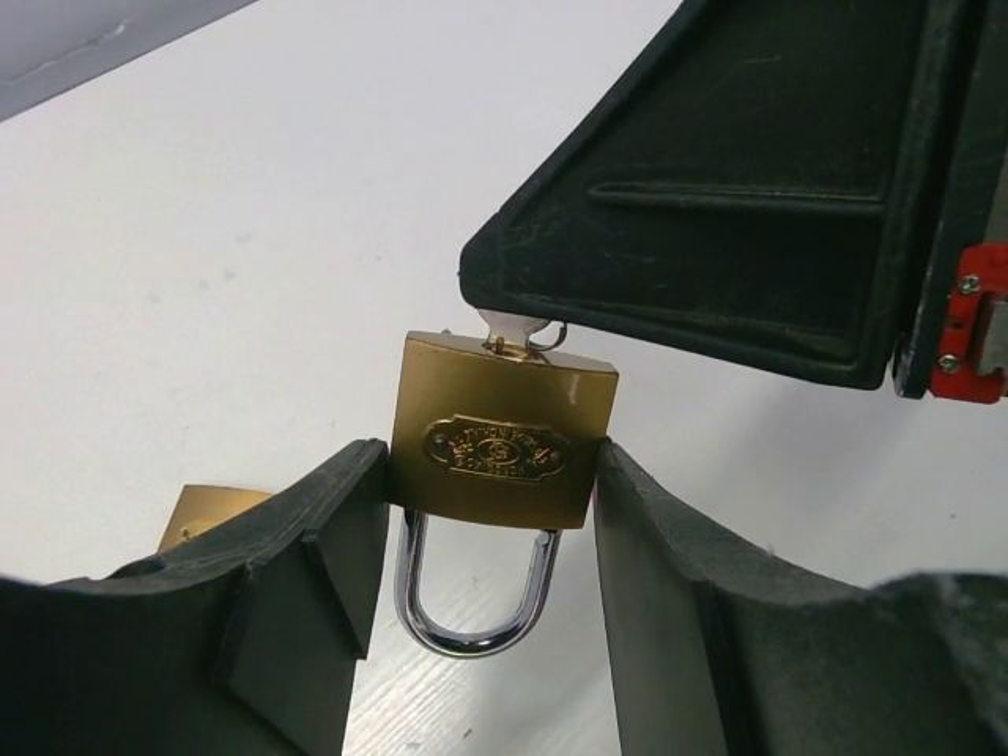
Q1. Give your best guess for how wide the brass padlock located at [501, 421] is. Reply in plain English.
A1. I'd estimate 0.045 meters.

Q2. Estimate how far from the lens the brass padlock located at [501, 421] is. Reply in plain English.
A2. Close to 0.134 meters.

